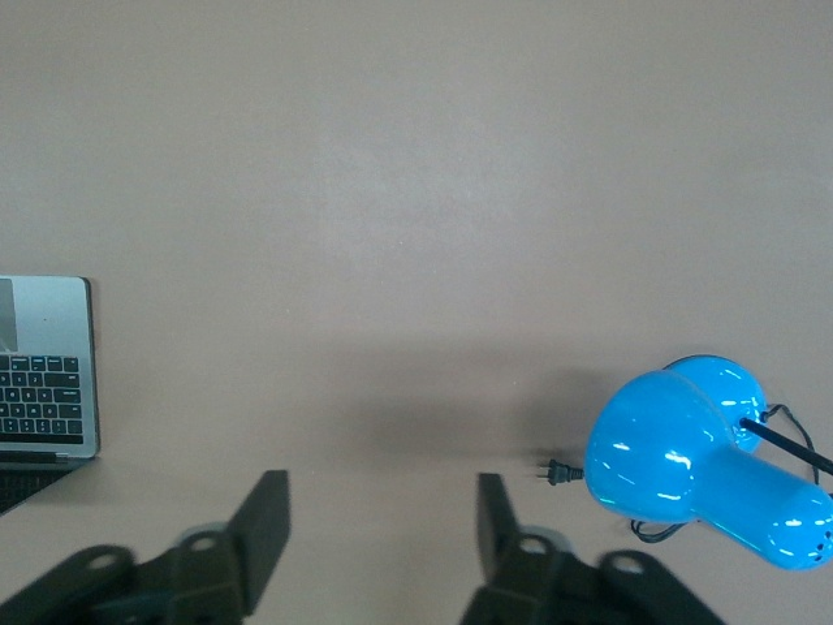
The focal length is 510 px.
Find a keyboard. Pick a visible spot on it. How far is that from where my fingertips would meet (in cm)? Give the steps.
Where the fingertips would meet: at (386, 497), depth ≈ 16.4 cm
Keyboard: at (39, 384), depth ≈ 57.1 cm
Forward = object depth − fingertip depth = 57.1 − 16.4 = 40.7 cm
Right of the fingertips ≈ -42.5 cm
Down from the fingertips ≈ 2.1 cm
Total distance = √(forward² + right² + down²) = √(40.7² + (-42.5)² + 2.1²) = 58.9 cm
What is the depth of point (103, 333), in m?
0.57
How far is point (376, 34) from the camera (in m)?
0.53
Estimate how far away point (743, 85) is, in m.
0.53
